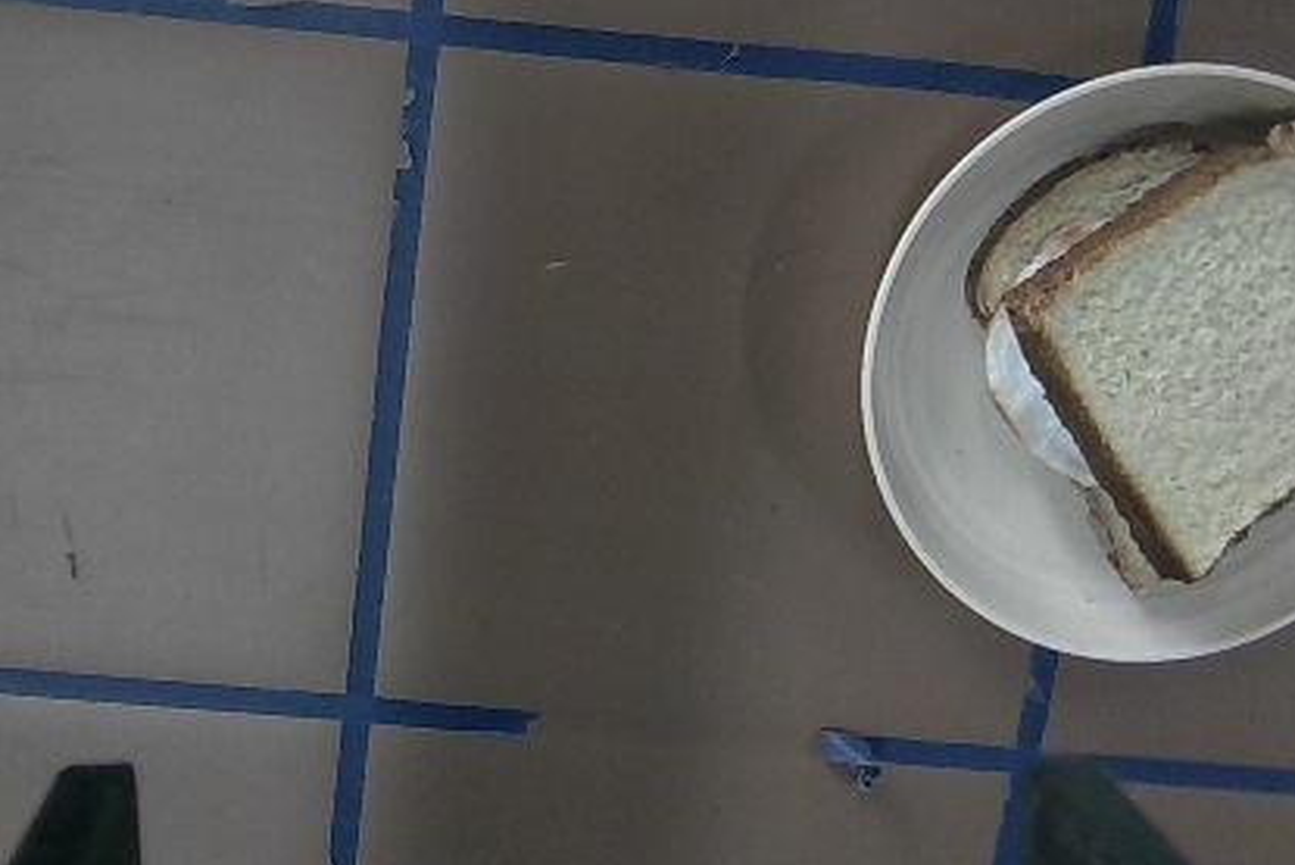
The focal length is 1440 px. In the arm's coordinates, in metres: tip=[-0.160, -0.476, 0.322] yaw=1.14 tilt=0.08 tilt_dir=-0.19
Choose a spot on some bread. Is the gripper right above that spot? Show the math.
Bread: at (1227, 338)
Going straight down, the gripper lands at: (473, 272)
Gap right in the picture ≈ 0.239 m
Gap up in the picture ≈ -0.017 m
Picture right, in the arm's axes = (cos(yaw), sin(yaw)) = (cos(1.14), sin(1.14)) = (0.418, 0.909)
Picture up, in the arm's axes = (-sin(yaw), cos(yaw)) = (-0.909, 0.418)
Move = gap right × picture right + gap up × picture up = 0.239 × (0.418, 0.909) + (-0.017) × (-0.909, 0.418) = (0.115, 0.210) m
Goal = tip + move = (-0.160, -0.476) + (0.115, 0.210) = (-0.045, -0.266) m
Distance to move = √(0.115² + 0.210²) = 0.239 m
Lined up (within 0.02 m)? 0.239 ≥ 0.02, so no
